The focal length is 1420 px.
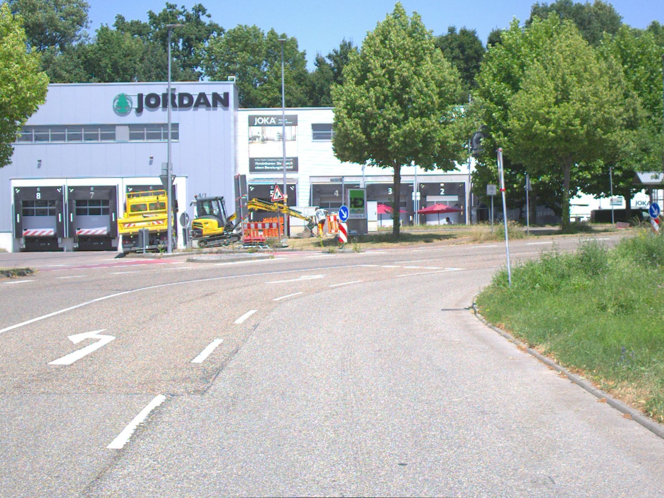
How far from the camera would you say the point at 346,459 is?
916 centimetres

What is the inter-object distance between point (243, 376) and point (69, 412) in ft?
10.1

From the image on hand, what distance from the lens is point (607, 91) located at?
62915 mm

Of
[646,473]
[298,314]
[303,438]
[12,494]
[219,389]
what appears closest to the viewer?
[12,494]

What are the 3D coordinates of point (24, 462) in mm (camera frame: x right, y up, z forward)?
(-1935, -1335, 8954)

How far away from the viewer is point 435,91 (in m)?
61.4

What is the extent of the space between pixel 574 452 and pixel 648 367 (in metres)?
4.28

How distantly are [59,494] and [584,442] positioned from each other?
12.7 ft

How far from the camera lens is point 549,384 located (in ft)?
44.2

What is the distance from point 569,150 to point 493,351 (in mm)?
48459

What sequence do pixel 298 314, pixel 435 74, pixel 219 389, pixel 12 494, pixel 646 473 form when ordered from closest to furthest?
pixel 12 494 < pixel 646 473 < pixel 219 389 < pixel 298 314 < pixel 435 74

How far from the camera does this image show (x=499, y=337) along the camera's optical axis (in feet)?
61.9

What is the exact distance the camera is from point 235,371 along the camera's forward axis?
1444 centimetres

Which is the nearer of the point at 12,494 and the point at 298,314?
the point at 12,494

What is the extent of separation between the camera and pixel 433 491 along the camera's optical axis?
807 cm

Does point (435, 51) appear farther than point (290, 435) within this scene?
Yes

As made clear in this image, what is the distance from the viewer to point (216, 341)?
17.8 metres

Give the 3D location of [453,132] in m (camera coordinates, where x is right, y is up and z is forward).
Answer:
(5.31, 5.05, 61.99)

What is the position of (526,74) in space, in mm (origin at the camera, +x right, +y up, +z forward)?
(10026, 8906, 73077)

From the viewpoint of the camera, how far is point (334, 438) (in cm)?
994

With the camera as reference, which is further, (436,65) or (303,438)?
(436,65)

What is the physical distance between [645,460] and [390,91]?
53.0 meters

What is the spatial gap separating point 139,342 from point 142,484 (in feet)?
31.1
